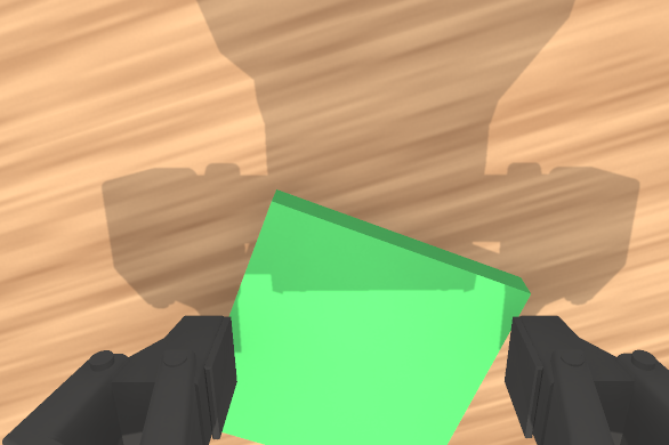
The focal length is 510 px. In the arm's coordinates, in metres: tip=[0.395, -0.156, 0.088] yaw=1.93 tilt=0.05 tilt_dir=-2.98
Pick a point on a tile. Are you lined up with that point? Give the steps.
Tile: pixel (360, 332)
Spot straight below the gripper: (370, 330)
Error right in the picture ≈ -0.003 m
Error up in the picture ≈ -0.001 m
Picture right, in the arm's axes = (cos(yaw), sin(yaw)) = (cos(1.93), sin(1.93)) = (-0.352, 0.936)
Picture up, in the arm's axes = (-sin(yaw), cos(yaw)) = (-0.936, -0.352)
Move = error right * picture right + error up * picture up = -0.003 * (-0.352, 0.936) + (-0.001) * (-0.936, -0.352) = (0.002, -0.002) m
New position = tip + move = (0.395, -0.156) + (0.002, -0.002) = (0.397, -0.158) m
Length of the move = sqrt(0.002^2 + (-0.002)^2) = 0.003 m
Lined up (within 0.02 m)? 0.003 < 0.02, so yes
